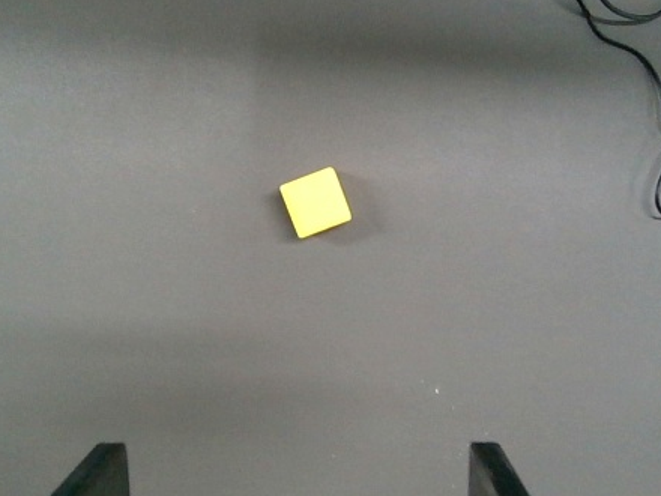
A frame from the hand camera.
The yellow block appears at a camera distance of 514mm.
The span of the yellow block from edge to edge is 50mm.
